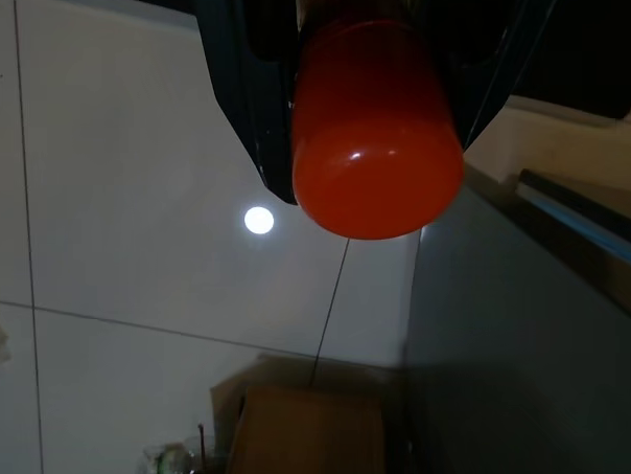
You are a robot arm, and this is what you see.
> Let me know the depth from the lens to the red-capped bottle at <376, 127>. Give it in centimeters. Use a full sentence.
Relative to the camera, the red-capped bottle at <376, 127> sits at a depth of 6.0 centimetres.
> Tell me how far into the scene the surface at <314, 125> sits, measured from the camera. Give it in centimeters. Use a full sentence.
The z-distance from the camera to the surface at <314, 125> is 6.3 centimetres.
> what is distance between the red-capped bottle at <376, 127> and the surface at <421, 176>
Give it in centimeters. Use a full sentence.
Taking depth into account, the red-capped bottle at <376, 127> and the surface at <421, 176> are 1.0 centimetres apart.
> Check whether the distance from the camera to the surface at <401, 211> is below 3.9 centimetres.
nope
